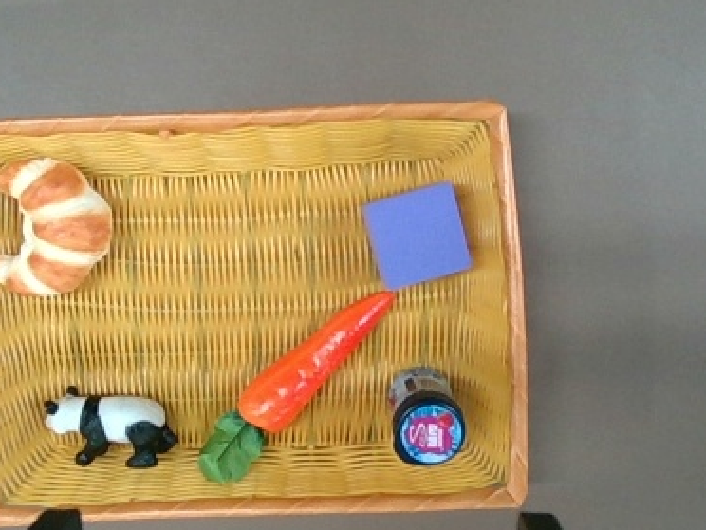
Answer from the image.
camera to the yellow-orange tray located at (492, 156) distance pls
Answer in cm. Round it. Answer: It's roughly 50 centimeters from the lens.
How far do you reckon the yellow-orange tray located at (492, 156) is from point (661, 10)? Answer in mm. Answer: Close to 185 millimeters.
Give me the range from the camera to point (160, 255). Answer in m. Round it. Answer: 0.56 meters or so.
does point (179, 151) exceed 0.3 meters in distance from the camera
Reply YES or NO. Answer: YES
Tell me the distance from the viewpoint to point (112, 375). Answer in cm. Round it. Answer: Depth: 57 centimeters.
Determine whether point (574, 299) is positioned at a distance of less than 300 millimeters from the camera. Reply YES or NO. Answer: NO
